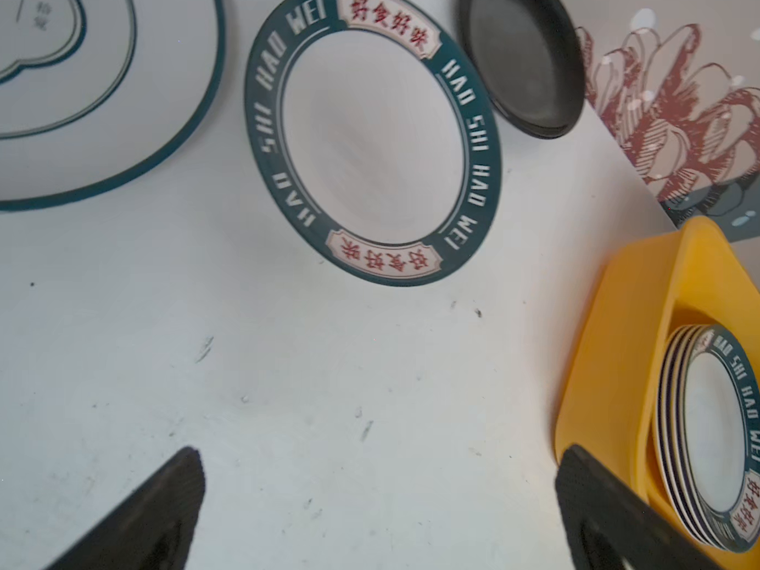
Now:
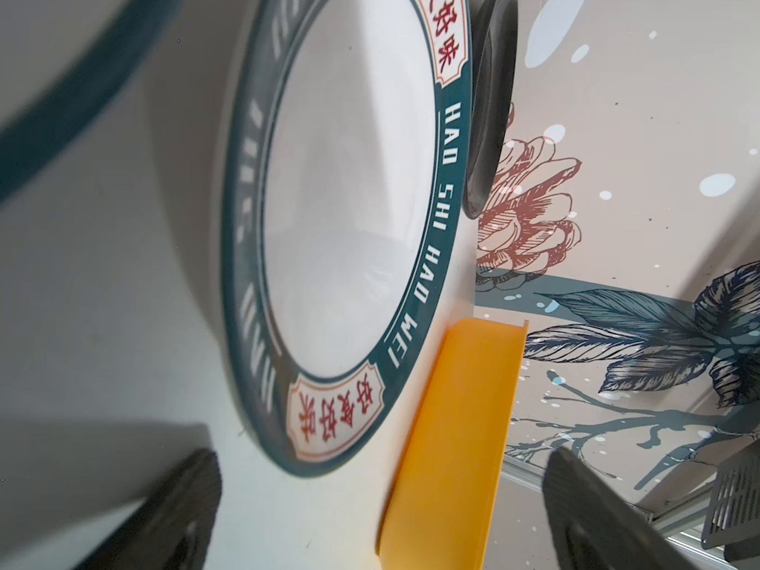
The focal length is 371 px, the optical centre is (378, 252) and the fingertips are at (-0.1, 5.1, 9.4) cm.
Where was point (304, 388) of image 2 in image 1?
[347, 237]
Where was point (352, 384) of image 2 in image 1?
[404, 252]
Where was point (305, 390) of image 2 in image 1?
[349, 238]
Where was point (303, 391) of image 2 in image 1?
[346, 238]
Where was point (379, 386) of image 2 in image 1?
[435, 258]
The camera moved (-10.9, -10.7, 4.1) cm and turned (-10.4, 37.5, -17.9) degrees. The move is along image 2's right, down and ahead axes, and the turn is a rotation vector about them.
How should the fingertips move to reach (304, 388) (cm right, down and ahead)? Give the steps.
In image 1: (347, 237)
Lens distortion: small
Corrected for the turn = (347, 237) rotated by (10.4, -37.5, 17.9) degrees = (62, 89)
Parallax in y = 89 - 388 = -299 px
Pixels from centre = 89 - 252 = -163 px
Depth = (focal length * move down - pixels from centre * move ahead) / parallax = (371 * (-10.7) - (-163) * 4.1) / (-299) = (-3969.7 - (-668.3)) / (-299) = -3301.4 / (-299) = 11.0 cm
Right of the camera: about -2.2 cm
Down from the camera: about 3.8 cm
Offset = (right, down, depth) - fingertips = (-2.2, 3.8, 11.0) - (-0.1, 5.1, 9.4) = (-2.1, -1.3, 1.6) cm
Would closing now pinch that exact spot? no
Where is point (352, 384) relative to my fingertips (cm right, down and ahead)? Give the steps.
In image 1: (404, 252)
Lens distortion: small
Corrected for the turn = (404, 252) rotated by (10.4, -37.5, 17.9) degrees = (146, 141)
Parallax in y = 141 - 384 = -243 px
Pixels from centre = 141 - 252 = -111 px
Depth = (focal length * move down - pixels from centre * move ahead) / parallax = (371 * (-10.7) - (-111) * 4.1) / (-243) = (-3969.7 - (-455.1)) / (-243) = -3514.6 / (-243) = 14.5 cm
Right of the camera: about -1.0 cm
Down from the camera: about 4.8 cm
Offset = (right, down, depth) - fingertips = (-1.0, 4.8, 14.5) - (-0.1, 5.1, 9.4) = (-0.9, -0.3, 5.1) cm
Would closing now pinch that exact spot? no
